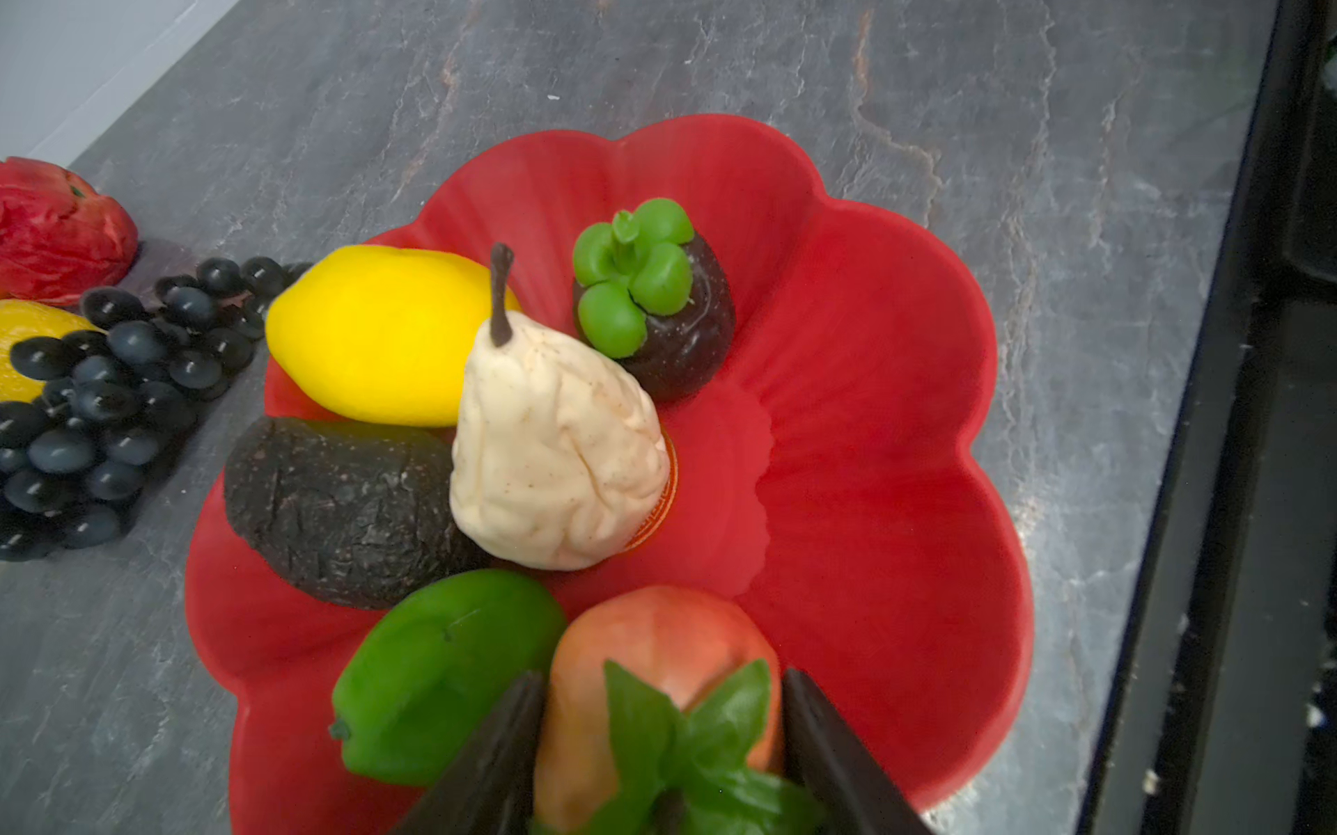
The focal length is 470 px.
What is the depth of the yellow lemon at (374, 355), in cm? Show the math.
Real size ≈ 5.5 cm
Opposite edges: (368, 422), (384, 247)
Size in pixels = √((384 − 368)² + (422 − 247)²) = 176 px
Distance = focal length × real size ÷ size in pixels = 470 × 5.5 ÷ 176 = 14.7 cm
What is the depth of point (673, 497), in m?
0.18
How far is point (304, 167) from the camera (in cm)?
31.0
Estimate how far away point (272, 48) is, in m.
0.38
